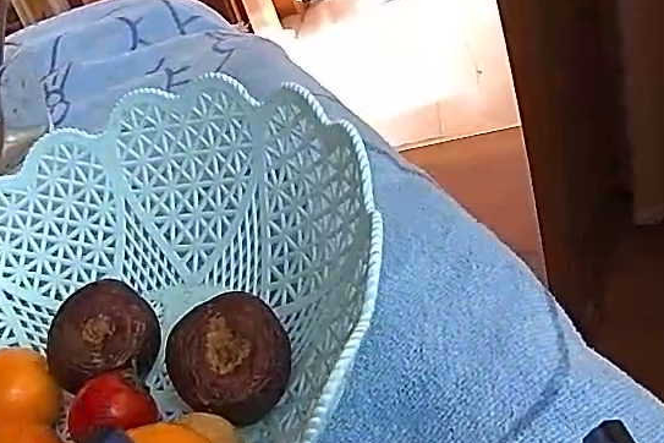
**Down or up in the picture: which way must the brown fruit at pixel <226, 348> go to end up at the basket at pixel <199, 193>?**
up

**where is the basket at pixel <199, 193> relative to the large orange at pixel <9, 387> in camera left/right, up/down, forward/back terms?**
right: 59 mm, up: 69 mm, forward: 50 mm

**in this photo, which way does the red tomato at pixel <111, 398> have to slide to end up at the large orange at pixel <9, 387>: right or left?**
left

**Quick one: in the image, is the brown fruit at pixel <226, 348> right of the red tomato at pixel <111, 398> or left of it?**
right

**Estimate the width of the brown fruit at pixel <226, 348>: is it above 20 mm?**
yes

**Moving the basket at pixel <199, 193> toward the red tomato at pixel <111, 398>: up or down, as seen in the picture?**
down

